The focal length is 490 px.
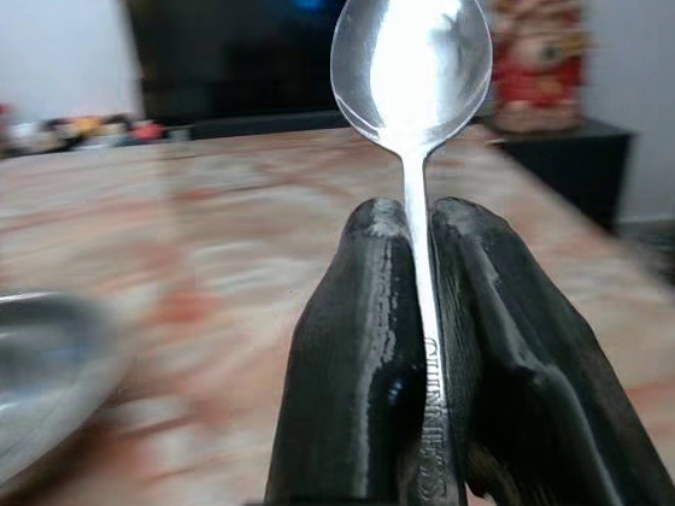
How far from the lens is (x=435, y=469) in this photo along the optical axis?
68mm

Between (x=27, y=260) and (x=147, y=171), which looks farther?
(x=147, y=171)

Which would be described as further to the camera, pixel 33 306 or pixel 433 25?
pixel 33 306

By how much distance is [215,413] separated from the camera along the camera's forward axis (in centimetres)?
25.7

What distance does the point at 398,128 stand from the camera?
0.121m

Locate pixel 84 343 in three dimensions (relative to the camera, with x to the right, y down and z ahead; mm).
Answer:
(-135, 49, 264)

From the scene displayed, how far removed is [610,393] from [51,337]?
289 millimetres

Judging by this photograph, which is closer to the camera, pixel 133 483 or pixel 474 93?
pixel 474 93

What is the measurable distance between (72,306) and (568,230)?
1.288ft

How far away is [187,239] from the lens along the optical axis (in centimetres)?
50.0

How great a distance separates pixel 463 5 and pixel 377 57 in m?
0.025

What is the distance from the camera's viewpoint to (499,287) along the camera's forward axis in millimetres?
66

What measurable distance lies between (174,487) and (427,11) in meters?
0.212

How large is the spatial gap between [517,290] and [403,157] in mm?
61

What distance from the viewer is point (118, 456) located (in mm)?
236

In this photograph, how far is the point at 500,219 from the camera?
0.086 metres

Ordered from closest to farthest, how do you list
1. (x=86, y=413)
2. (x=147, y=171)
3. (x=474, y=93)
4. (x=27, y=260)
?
(x=474, y=93) → (x=86, y=413) → (x=27, y=260) → (x=147, y=171)

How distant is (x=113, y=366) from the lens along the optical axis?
0.232m

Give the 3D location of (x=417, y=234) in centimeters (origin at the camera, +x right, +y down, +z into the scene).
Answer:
(1.6, -0.4, 9.7)

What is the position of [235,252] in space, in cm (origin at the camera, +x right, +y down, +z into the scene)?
(-9.4, 0.0, 45.2)

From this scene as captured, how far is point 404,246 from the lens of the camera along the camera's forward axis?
0.251ft

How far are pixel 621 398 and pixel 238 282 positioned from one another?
356 mm

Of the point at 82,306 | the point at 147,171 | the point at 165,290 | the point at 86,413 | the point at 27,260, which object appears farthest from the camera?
the point at 147,171
